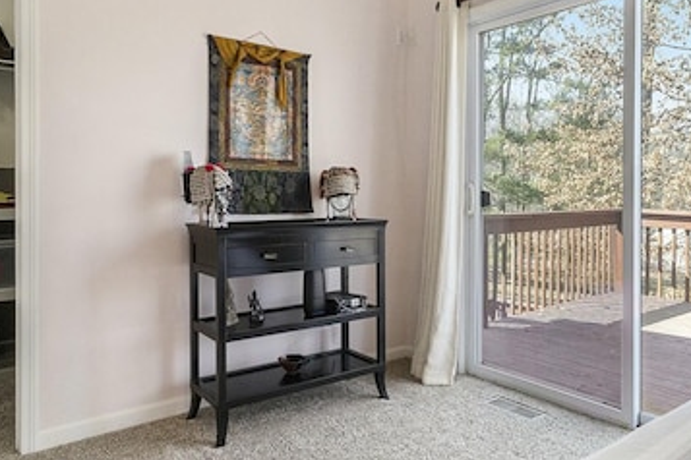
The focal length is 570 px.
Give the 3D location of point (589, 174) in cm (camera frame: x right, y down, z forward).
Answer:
(119, -27, 275)

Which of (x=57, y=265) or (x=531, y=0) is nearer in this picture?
(x=57, y=265)

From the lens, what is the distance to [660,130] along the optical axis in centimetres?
251

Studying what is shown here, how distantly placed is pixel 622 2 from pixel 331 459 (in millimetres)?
2398

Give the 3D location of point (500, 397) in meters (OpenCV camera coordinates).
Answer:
(0.80, 0.86, 2.99)

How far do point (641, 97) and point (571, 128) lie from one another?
0.36m

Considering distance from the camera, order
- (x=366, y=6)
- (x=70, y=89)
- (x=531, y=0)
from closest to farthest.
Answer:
(x=70, y=89)
(x=531, y=0)
(x=366, y=6)

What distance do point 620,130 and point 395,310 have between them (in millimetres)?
1701

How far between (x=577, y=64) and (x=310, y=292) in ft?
5.76

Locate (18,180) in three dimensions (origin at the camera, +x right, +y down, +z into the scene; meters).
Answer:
(-1.33, -0.21, 2.28)

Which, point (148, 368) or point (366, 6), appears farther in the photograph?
point (366, 6)

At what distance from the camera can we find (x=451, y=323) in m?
3.18

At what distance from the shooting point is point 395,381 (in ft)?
10.6

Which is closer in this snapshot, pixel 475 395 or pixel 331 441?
pixel 331 441

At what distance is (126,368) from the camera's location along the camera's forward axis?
8.60 feet

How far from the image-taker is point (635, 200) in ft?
8.38

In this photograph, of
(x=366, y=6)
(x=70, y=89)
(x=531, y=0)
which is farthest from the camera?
(x=366, y=6)

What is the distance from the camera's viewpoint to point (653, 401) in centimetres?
263

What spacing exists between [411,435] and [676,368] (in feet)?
4.07

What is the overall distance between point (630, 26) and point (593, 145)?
56cm

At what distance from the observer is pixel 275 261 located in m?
2.61

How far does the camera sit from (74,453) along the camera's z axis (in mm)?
2352

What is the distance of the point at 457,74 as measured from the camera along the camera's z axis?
3.11 metres
